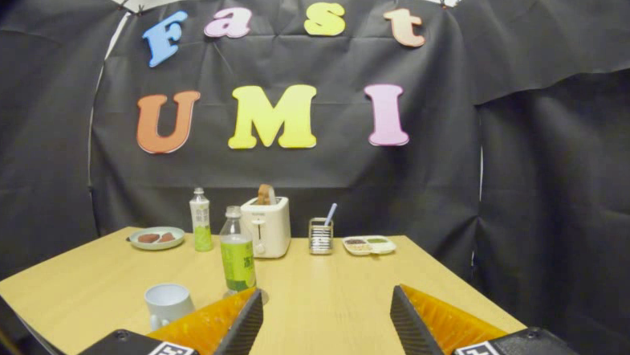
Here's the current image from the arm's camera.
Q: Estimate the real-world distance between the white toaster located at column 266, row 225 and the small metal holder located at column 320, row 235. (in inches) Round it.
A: Looks like 7 inches.
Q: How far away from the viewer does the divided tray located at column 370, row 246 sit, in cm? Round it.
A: I'd estimate 77 centimetres.
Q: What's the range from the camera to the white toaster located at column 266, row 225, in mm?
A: Roughly 703 millimetres.
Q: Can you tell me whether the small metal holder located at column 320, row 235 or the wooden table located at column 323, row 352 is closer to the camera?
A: The wooden table is closer.
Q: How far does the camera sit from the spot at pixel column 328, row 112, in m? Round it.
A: Estimated at 1.00 metres.
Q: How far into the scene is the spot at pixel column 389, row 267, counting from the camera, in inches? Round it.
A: Roughly 25 inches.
